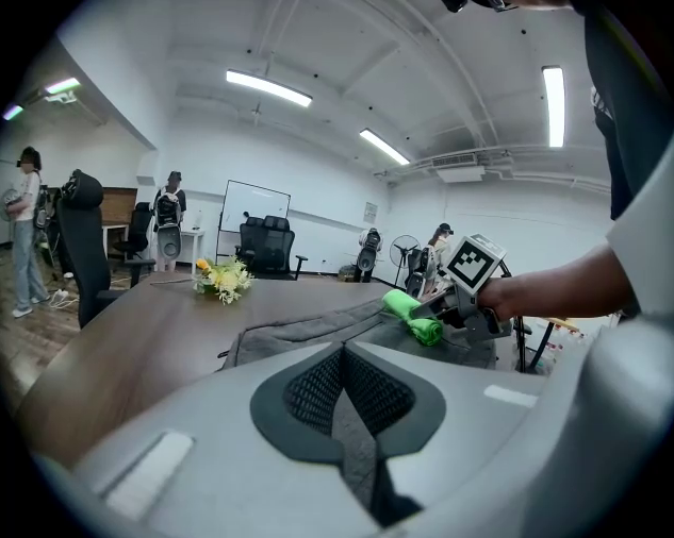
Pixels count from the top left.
deeper object, the point at column 436, row 199 vs the point at column 396, row 130: point at column 436, row 199
3D dist the point at column 269, row 136 to the point at column 239, row 198 (m): 1.48
farther item, the point at column 252, row 334 vs the point at column 269, row 136: point at column 269, row 136
depth reading for the point at column 433, row 321 (m): 0.27
lens-to-point at column 239, row 198 distance (m): 2.41
3D distance between the point at column 396, row 130 and the point at column 436, row 199 (m): 1.83
